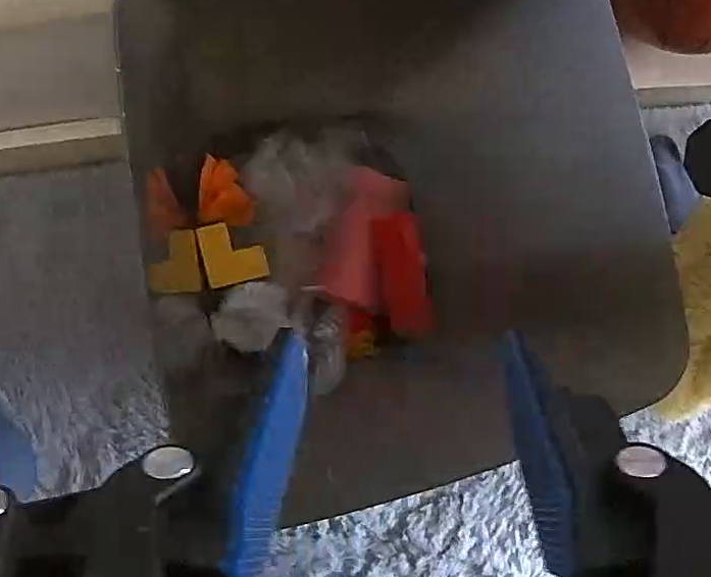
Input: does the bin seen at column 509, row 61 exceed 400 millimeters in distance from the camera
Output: No.
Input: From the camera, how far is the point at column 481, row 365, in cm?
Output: About 20.9 centimeters.
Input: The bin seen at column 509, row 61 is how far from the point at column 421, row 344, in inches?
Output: Best guess: 4.2 inches.
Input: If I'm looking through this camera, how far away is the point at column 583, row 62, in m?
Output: The point at column 583, row 62 sits about 0.220 meters away.
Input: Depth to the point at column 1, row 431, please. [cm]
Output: It's 37.3 centimeters away.
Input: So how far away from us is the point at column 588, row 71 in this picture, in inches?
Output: 8.7 inches.
